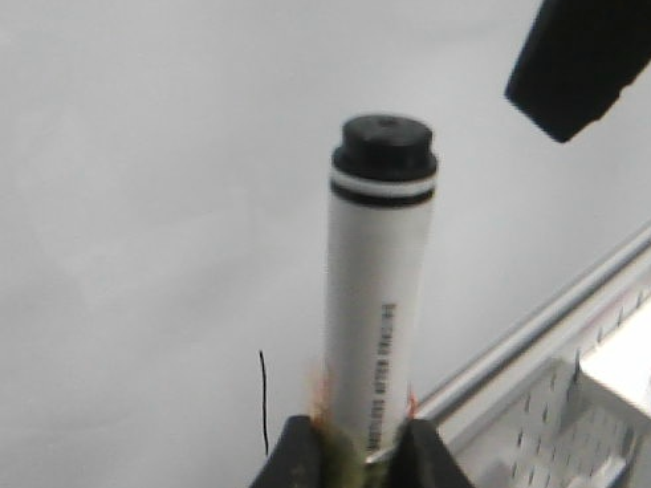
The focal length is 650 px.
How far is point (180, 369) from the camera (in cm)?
24.2
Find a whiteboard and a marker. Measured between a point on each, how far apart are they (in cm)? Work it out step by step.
Whiteboard: pixel (138, 139), depth ≈ 19.5 cm
Marker: pixel (385, 163), depth ≈ 7.9 cm
Offset across the image ≈ 7.4 cm
Depth offset = 19.5 - 7.9 = 11.6 cm
Straight-line distance = √(offset across the image² + depth offset²) = √(7.4² + 11.6²) = 13.8 cm
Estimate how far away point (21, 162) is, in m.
0.174
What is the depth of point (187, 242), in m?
0.221
